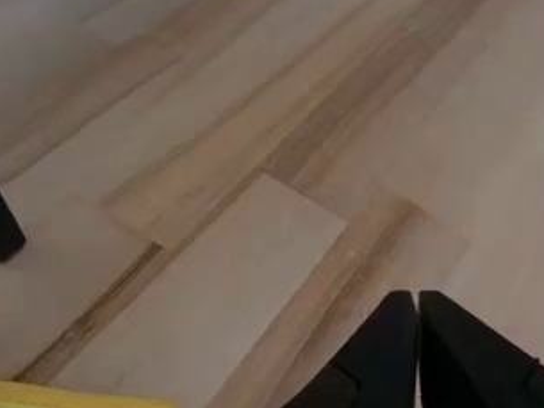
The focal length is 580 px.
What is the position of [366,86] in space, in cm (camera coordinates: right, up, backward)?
(4.7, 5.8, -28.2)

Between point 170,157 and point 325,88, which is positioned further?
point 325,88

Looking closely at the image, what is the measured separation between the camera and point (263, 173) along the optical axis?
24.7 centimetres

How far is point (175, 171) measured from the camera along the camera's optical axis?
24.6 centimetres

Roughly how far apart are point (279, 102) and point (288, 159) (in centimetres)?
3.4

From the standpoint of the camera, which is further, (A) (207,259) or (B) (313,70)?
(B) (313,70)

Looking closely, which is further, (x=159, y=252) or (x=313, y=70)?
(x=313, y=70)

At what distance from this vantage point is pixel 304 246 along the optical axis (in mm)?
226

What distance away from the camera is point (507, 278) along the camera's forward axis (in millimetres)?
220

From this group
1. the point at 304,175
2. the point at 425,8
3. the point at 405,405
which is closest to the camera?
the point at 405,405

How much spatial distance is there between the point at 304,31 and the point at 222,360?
0.181 metres

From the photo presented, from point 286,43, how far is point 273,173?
0.279 ft

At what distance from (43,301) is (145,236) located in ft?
0.133

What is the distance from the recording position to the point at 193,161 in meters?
0.250

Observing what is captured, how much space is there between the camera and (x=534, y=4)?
1.090 ft

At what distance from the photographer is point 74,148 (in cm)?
25.1

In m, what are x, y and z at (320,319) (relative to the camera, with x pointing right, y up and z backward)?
(0.018, -0.042, -0.208)

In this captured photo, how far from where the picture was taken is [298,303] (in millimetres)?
211

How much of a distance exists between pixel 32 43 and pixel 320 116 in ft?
0.445

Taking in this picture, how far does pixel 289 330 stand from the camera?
0.205 meters

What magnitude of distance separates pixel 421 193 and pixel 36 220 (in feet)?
0.497

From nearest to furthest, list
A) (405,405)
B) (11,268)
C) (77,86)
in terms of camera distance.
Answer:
(405,405) < (11,268) < (77,86)

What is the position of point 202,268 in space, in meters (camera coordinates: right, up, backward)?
(-0.025, -0.024, -0.219)
